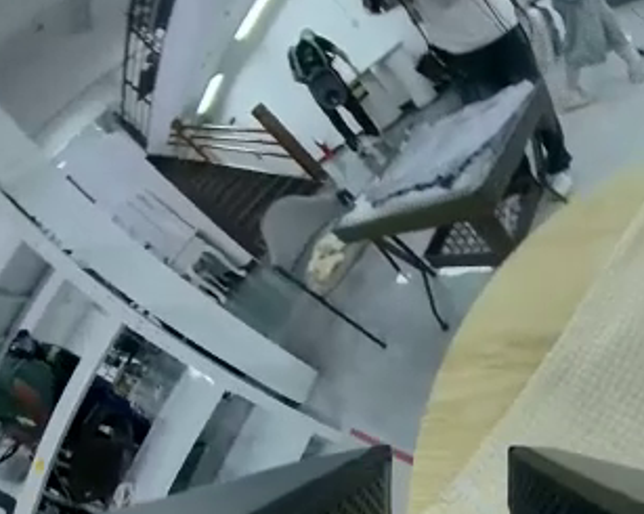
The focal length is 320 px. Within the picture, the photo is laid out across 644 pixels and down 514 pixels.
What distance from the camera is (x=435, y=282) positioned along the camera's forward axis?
63.44 inches

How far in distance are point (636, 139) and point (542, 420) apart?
199.5cm

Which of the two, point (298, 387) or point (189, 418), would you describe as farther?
point (298, 387)

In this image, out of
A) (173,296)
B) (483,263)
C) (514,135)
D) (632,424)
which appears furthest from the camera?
(173,296)

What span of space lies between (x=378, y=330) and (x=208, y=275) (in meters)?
2.93

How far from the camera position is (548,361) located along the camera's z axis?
0.19 metres

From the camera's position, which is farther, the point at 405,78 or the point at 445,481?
the point at 405,78

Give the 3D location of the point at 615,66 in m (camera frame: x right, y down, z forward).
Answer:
(2.264, -1.780, 1.716)

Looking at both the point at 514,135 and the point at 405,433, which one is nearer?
the point at 514,135

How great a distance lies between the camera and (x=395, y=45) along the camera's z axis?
355.6 cm

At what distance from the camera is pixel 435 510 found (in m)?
0.19

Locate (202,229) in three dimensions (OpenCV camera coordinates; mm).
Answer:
(-1400, -324, 3897)

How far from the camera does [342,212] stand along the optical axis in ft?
5.62

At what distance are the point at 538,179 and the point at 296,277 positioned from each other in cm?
118.9

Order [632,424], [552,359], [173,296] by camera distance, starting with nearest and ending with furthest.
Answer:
[632,424], [552,359], [173,296]

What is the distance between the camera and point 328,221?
5.884 ft

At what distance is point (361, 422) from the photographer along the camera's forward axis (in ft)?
4.50

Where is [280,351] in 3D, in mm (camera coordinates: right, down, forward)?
(-259, 538, 1863)

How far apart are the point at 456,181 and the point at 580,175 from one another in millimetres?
1257

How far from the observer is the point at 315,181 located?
4.55 m

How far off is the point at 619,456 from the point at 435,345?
1295mm

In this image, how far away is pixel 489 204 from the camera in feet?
1.98

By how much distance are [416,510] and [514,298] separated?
220mm
